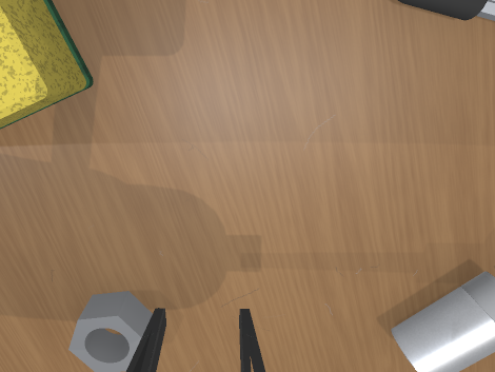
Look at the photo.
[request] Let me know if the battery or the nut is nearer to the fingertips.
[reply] The nut.
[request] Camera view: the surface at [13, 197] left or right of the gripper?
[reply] Left.
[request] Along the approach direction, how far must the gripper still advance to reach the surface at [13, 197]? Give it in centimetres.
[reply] 3.7 cm.
